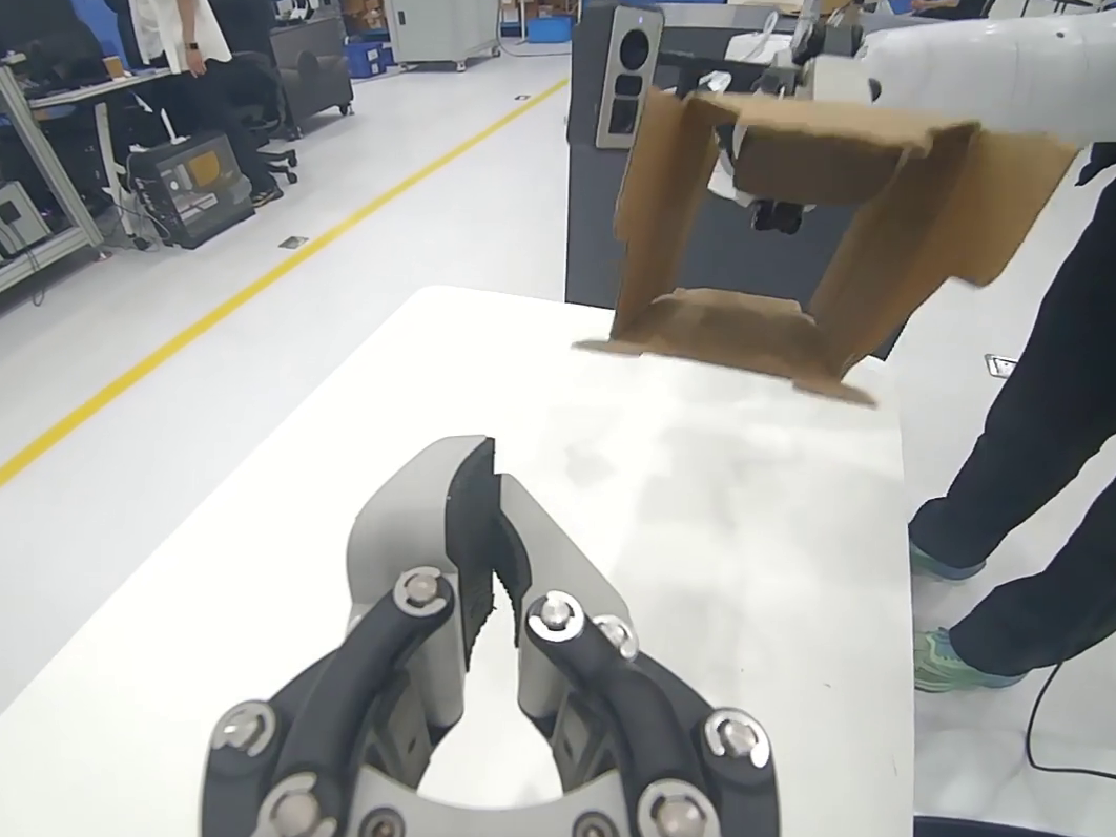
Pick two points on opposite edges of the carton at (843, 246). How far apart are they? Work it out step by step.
Physical span ≈ 9.5 cm
Opposite edges: (617, 199), (995, 278)
Span in pixels = √((995 - 617)² + (278 - 199)²) = 386 px
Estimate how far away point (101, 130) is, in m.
2.259
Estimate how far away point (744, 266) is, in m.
1.049
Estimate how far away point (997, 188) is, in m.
0.112
